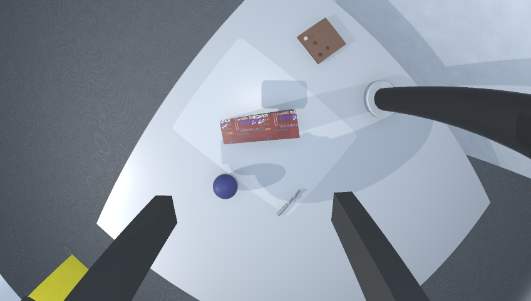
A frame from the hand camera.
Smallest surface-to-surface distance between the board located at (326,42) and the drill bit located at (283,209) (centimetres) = 29.3
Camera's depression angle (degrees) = 78
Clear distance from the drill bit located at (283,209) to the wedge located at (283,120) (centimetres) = 13.4
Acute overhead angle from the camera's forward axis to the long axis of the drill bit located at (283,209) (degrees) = 38
